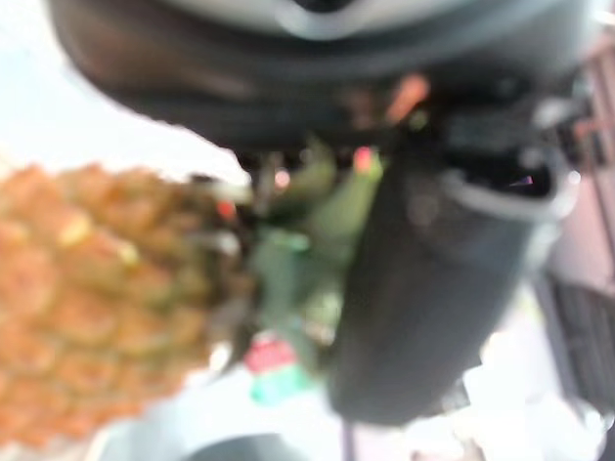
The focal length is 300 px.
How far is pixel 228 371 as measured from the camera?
8.4 centimetres

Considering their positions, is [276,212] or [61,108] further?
[61,108]

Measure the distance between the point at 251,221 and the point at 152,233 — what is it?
2.3cm

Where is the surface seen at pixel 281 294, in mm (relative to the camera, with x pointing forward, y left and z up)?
(80, 7, -17)

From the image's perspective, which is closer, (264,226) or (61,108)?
(264,226)

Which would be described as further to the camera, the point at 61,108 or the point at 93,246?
the point at 61,108

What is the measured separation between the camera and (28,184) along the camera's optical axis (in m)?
0.066

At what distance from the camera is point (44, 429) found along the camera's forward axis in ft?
0.215

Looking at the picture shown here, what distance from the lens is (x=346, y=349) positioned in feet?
0.230

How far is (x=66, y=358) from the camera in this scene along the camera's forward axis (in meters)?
0.062

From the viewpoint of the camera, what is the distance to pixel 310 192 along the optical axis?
0.075 meters

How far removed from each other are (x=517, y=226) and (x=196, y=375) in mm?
77

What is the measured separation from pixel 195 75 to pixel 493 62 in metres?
0.046

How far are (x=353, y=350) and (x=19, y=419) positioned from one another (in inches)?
2.88

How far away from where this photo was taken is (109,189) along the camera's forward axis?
0.068m

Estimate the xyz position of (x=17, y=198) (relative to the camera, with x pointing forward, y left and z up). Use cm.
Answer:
(6.4, 6.0, 0.7)

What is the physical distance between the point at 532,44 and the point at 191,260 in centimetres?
7.4

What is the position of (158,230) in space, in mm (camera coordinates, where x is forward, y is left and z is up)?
(69, 34, 0)

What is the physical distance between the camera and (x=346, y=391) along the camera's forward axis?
0.075m

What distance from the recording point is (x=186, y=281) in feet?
0.228

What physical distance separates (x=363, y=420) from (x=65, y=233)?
8.4 centimetres

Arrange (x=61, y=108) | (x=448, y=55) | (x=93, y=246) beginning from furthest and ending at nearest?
(x=61, y=108) → (x=93, y=246) → (x=448, y=55)

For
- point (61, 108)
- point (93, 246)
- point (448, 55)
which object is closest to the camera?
point (448, 55)
